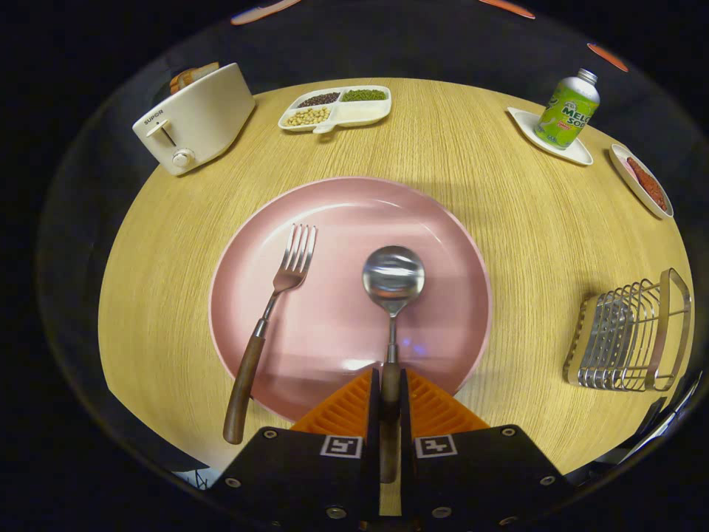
In terms of distance to the camera, between the bench at 524,222 and the fork at 249,369 the larger belongs to the bench.
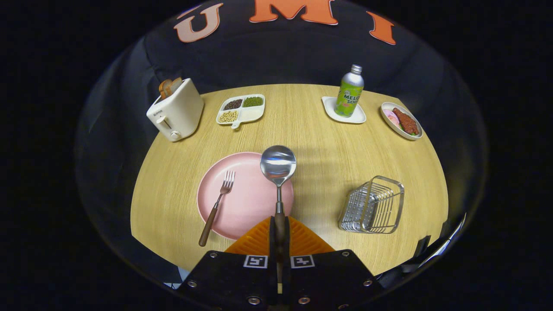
In terms of distance to the camera, between the metal spoon at 278,166 and the soda bottle at 349,91 the larger belongs to the soda bottle.
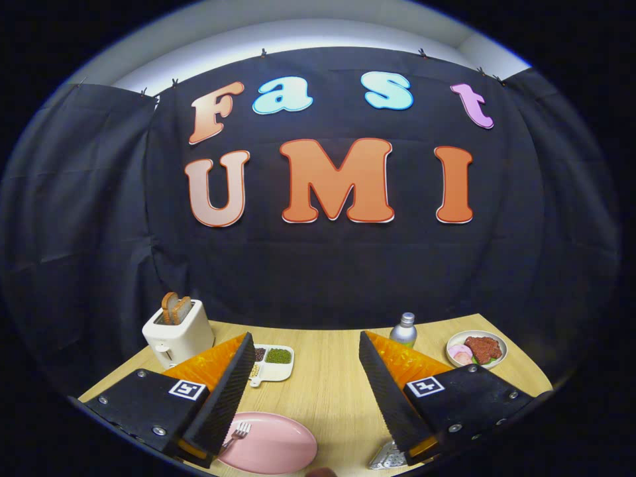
In terms of distance to the camera, between the white toaster at 176,334 and the point at 296,192 the larger belongs to the point at 296,192.
